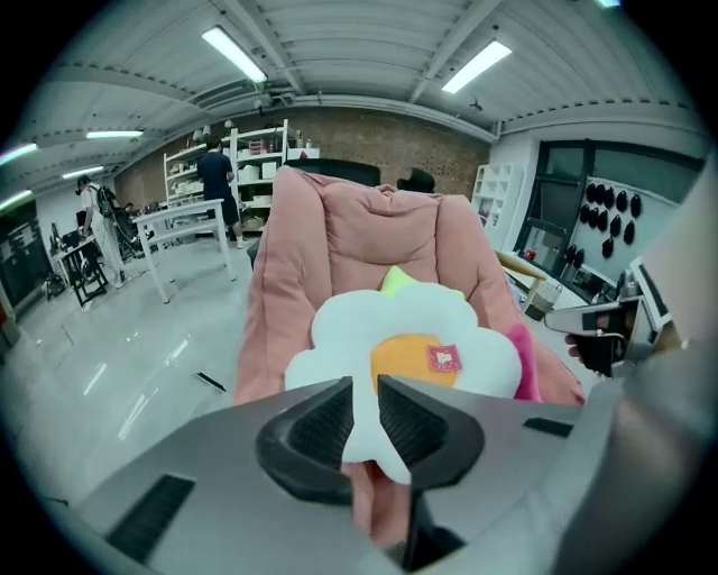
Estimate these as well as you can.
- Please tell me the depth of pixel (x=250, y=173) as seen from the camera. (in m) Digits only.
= 2.25
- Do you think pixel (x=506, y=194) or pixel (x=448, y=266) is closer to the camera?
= pixel (x=448, y=266)
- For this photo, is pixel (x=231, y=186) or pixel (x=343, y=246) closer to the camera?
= pixel (x=343, y=246)
